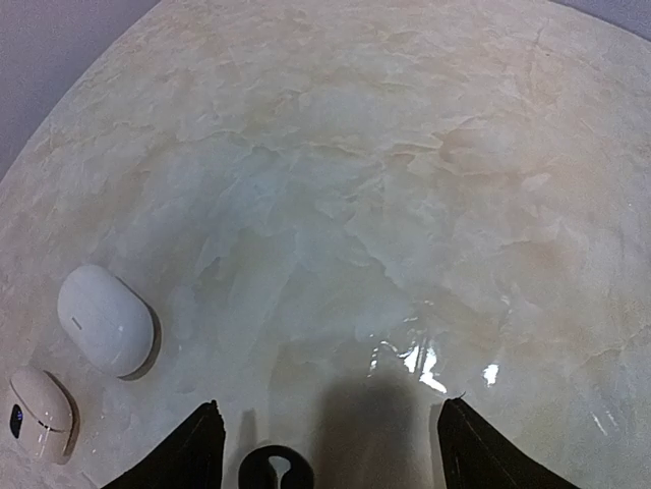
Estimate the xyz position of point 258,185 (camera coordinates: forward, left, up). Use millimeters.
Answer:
(167, 34, 28)

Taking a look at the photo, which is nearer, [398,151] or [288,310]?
[288,310]

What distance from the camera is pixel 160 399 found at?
0.428 feet

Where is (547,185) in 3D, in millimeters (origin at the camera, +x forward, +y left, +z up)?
(138, -103, 27)

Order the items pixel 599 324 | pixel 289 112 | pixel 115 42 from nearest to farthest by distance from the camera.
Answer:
pixel 599 324 < pixel 289 112 < pixel 115 42

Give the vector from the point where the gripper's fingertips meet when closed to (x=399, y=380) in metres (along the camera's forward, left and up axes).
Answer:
(0.026, -0.025, 0.002)

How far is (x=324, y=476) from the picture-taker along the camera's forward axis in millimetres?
108

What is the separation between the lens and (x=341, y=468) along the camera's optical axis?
0.108m

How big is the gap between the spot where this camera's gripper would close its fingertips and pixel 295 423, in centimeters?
3.2

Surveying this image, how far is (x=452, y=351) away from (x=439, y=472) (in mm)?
46

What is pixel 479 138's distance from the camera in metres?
0.156

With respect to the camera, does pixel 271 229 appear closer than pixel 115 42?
Yes

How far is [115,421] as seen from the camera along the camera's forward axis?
0.129 meters

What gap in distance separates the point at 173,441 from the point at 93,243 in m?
0.157

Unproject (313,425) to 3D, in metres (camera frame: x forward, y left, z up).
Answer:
(0.117, 0.005, -0.068)

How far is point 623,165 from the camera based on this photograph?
0.440ft

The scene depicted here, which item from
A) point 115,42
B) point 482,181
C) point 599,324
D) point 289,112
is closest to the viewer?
point 599,324

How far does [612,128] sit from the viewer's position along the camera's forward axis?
14.4 centimetres

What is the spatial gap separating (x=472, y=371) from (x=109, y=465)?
0.553ft

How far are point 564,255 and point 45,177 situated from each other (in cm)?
35.7

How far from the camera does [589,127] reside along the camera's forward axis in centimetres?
14.7

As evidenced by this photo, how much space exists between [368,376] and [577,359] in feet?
0.276

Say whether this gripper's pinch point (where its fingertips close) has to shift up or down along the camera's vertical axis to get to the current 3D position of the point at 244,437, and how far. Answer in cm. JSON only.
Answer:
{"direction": "down", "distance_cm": 2.3}

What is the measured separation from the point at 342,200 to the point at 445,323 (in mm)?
70

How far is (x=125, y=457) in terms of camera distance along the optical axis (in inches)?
4.75

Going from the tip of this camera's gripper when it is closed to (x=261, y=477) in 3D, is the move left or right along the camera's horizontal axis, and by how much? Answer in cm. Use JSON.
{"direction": "left", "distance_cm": 2.5}
